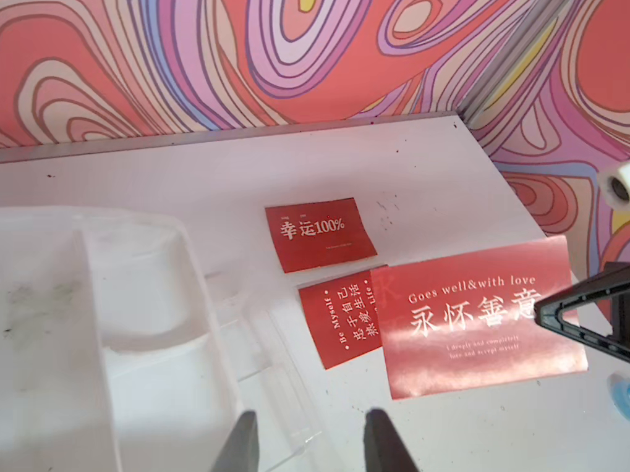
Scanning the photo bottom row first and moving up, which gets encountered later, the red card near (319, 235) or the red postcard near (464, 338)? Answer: The red card
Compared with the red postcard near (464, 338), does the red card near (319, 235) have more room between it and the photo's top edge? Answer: No
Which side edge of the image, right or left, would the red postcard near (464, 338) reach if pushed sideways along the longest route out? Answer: Left
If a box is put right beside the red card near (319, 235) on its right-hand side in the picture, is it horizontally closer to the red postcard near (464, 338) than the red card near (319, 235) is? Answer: Yes
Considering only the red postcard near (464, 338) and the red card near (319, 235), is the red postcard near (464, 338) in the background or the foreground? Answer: The foreground
